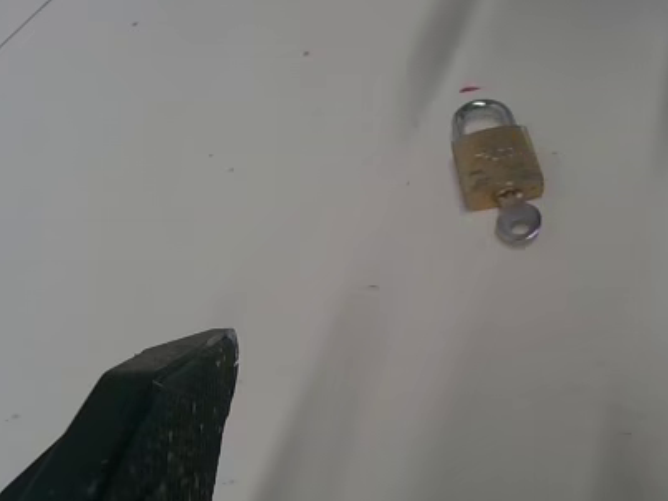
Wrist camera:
(1) Camera-wise, the tiny silvery key seen at (519,226) or the spot at pixel (58,465), which is closer?
Solution: The spot at pixel (58,465)
(2) Work out how far the spot at pixel (589,103) is from the camera's viewpoint. [inches]
Solution: 8 in
(3) Depth to the spot at pixel (617,277), please. [inches]
Solution: 6 in
(4) What's the depth of the spot at pixel (372,62) in this frame? [inches]
Solution: 9 in
(5) How far does the spot at pixel (453,457) lie from the point of view of this shot? [inches]
Solution: 6 in
